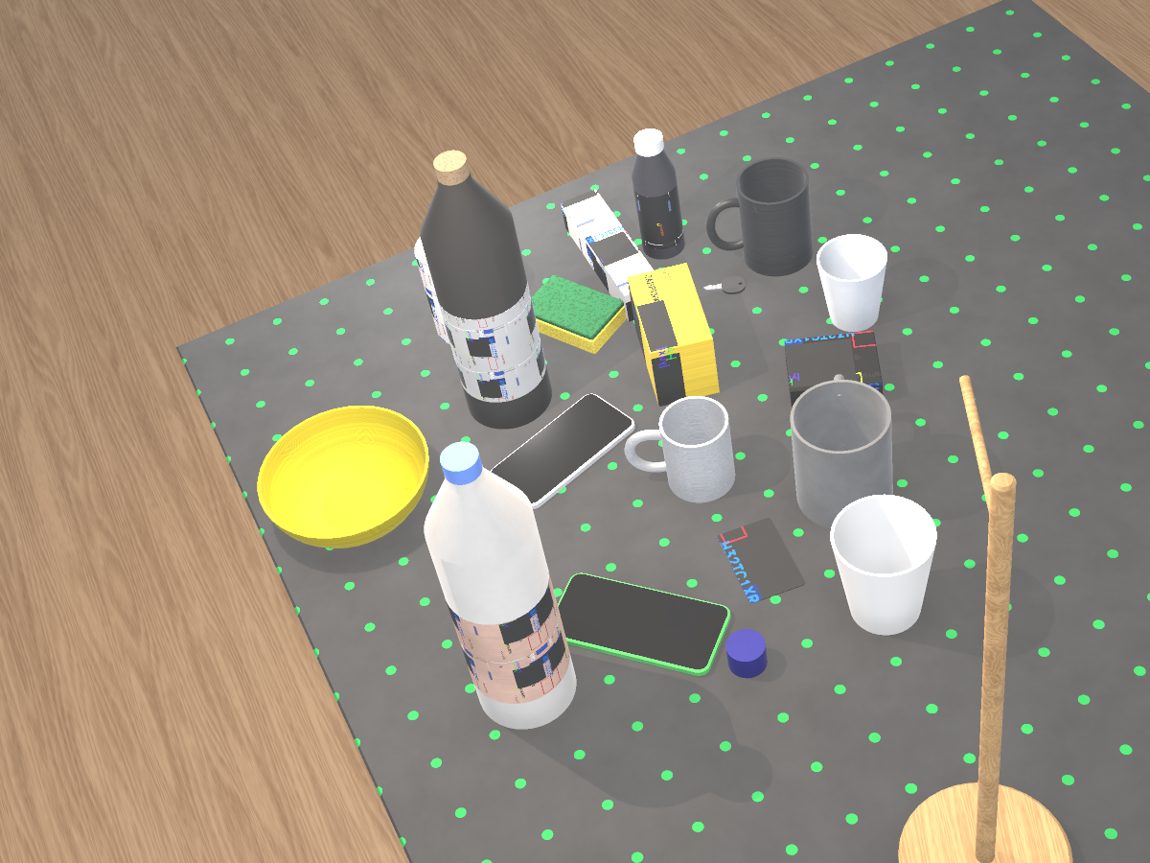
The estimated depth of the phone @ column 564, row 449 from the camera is 1.73 m.
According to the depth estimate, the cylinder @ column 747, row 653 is 1.51 m from the camera.
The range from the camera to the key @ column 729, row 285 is 1.86 m.
